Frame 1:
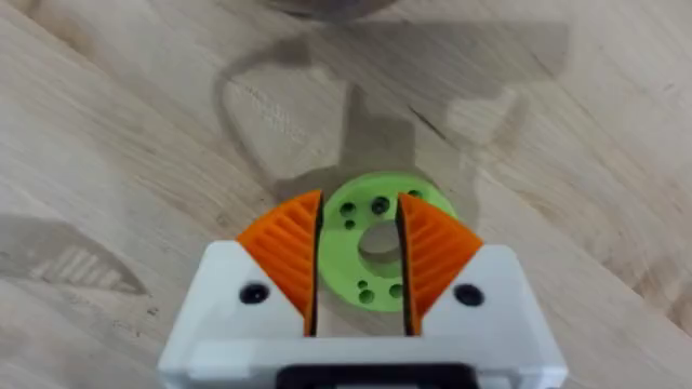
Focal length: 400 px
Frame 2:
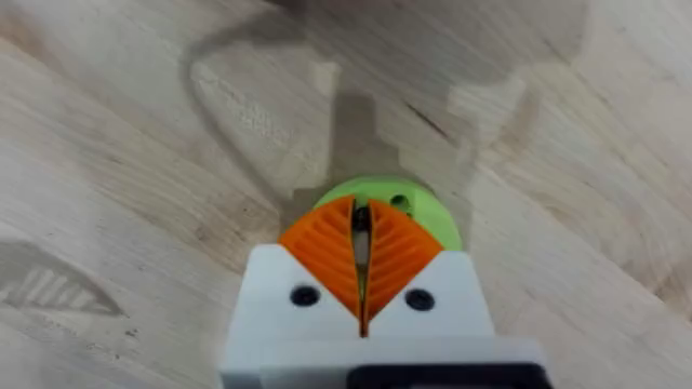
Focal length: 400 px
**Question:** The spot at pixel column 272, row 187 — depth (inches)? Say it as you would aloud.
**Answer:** nine inches

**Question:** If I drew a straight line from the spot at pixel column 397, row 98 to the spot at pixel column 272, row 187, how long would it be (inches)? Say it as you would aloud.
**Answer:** three inches

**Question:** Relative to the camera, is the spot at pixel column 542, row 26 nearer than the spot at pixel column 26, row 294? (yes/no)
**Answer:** yes

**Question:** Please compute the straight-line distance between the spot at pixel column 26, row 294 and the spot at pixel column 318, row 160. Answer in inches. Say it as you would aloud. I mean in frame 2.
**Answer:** seven inches

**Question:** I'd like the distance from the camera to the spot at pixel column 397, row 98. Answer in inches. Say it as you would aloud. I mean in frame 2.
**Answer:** eight inches

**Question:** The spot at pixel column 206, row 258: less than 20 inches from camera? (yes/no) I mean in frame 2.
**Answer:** yes

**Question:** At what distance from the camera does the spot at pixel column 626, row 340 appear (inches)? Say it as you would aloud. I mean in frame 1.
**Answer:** eleven inches

